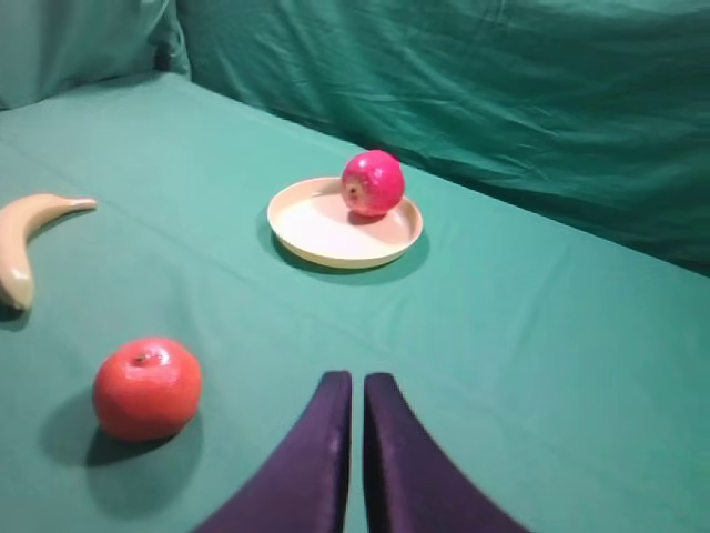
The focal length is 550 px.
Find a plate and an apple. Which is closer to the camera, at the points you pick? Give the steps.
Plate: at (312, 221), depth ~ 67.0 cm
Apple: at (146, 393), depth ~ 38.8 cm
Comparison: 38.8 < 67.0
Answer: apple
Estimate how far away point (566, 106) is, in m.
0.69
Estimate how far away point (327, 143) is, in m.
0.86
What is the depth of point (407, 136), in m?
0.84
